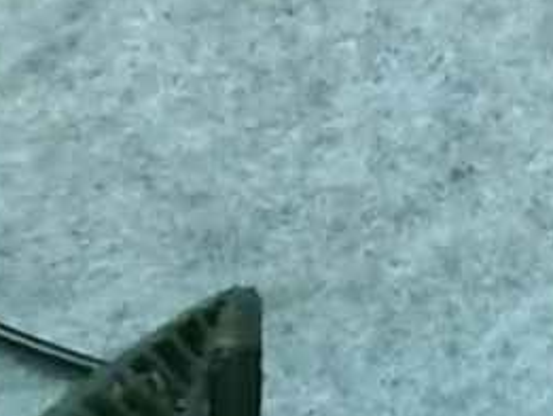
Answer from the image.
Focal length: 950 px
Operator: From the spot at 297,117, how far is the spot at 471,54 (meters)? Leave out the unit.
Robot: 0.031
Operator: What's the distance from my viewpoint to the spot at 261,139 (meters)? Leave out the unit.
Robot: 0.155
Operator: Please compute the straight-line distance between the spot at 475,119 and the spot at 174,266. [meters] Leave out the unit.
Robot: 0.054
Operator: In the actual world, the spot at 284,228 is how far from the spot at 94,71 (meters)? Leave out the unit.
Robot: 0.040
Operator: Compute the depth of the spot at 475,119 in camera coordinates. [meters] Leave out the unit.
Robot: 0.155
